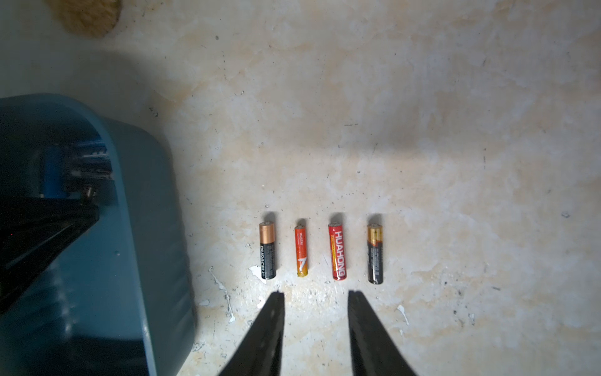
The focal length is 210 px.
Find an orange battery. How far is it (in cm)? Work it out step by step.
Position in the image: (299, 230)
Endpoints: (300, 225), (302, 276)
Size in pixels = √((302 − 300)² + (276 − 225)²) = 51 px
Actual size ≈ 4.5 cm
Distance from the camera = focal length × actual size ÷ size in pixels = 210 × 4.5 ÷ 51 = 18.5 cm
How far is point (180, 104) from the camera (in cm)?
19.9
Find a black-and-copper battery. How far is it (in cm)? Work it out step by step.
Position in the image: (374, 229)
Endpoints: (374, 224), (375, 283)
Size in pixels = √((375 − 374)² + (283 − 224)²) = 59 px
Actual size ≈ 5.0 cm
Distance from the camera = focal length × actual size ÷ size in pixels = 210 × 5.0 ÷ 59 = 17.8 cm
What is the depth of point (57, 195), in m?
0.194
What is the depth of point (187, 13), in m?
0.193
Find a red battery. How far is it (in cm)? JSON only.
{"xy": [336, 242], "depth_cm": 18.8}
